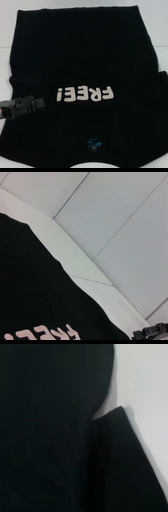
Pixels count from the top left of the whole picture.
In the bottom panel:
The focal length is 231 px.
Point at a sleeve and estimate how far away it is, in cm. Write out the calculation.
Location: (123, 474)
Opposite edges: (87, 492), (151, 465)
Span in the image = √((151 - 87)² + (492 - 465)²) = 69 px
True span ≈ 7.0 cm
Distance from the camera = focal length · true span / span in the image = 231 · 7.0 / 69 = 23.4 cm
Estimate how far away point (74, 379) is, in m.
0.32
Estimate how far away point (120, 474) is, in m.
0.23
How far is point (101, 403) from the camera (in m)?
0.28
